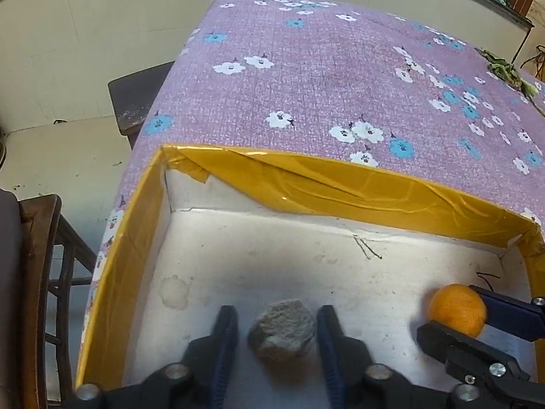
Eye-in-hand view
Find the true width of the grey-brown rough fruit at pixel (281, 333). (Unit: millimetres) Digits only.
27

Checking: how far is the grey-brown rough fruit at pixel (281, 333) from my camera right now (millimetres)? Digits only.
110

